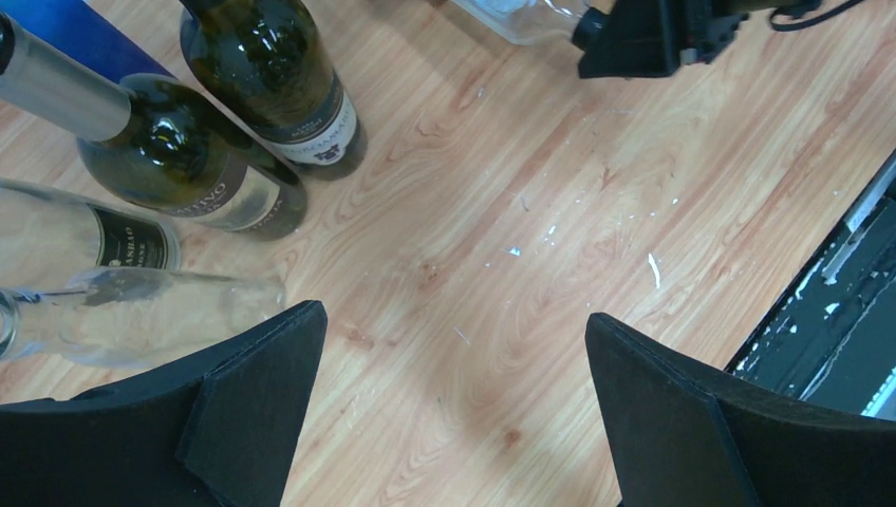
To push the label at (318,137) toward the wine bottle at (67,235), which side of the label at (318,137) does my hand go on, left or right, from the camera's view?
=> right
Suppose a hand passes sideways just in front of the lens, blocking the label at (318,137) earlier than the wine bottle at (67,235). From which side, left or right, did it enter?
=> right
